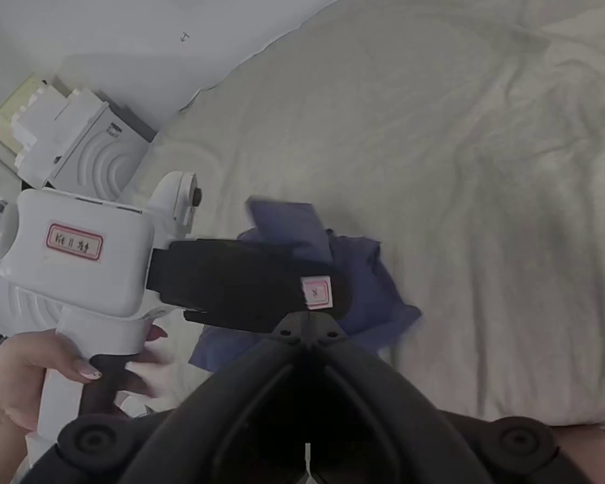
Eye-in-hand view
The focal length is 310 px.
Q: Which of the spot at pixel (201,91) or the spot at pixel (386,433) is the shorter distance from the camera?
A: The spot at pixel (386,433).
Q: What's the z-distance of the spot at pixel (484,237) from the camera?
A: 9.2 inches.
Q: How far is the spot at pixel (513,375) from where the picture was taken?
A: 7.0 inches.
Q: Work out how far the spot at pixel (399,199) is from the spot at pixel (201,91).
A: 48.5 inches.
Q: Estimate depth: the spot at pixel (399,199).
A: 12.2 inches.
